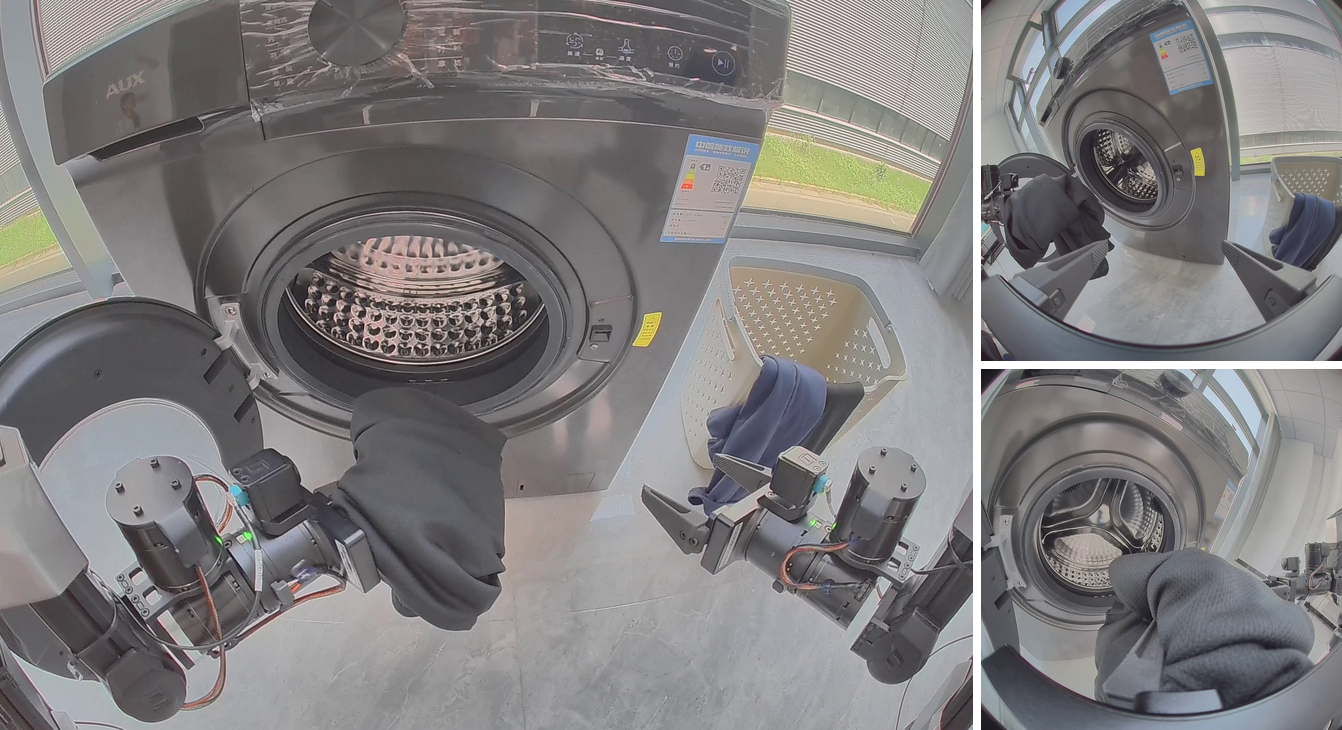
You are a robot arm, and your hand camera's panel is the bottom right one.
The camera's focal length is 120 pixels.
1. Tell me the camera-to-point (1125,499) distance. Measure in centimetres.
46.6 centimeters.
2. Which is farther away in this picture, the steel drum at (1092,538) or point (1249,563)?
Point (1249,563).
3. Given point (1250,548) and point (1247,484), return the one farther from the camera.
Point (1250,548).
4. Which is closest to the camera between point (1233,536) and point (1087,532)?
Point (1087,532).
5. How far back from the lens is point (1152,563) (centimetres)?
10.0 centimeters.
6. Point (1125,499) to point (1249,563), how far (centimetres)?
236.7 centimeters.
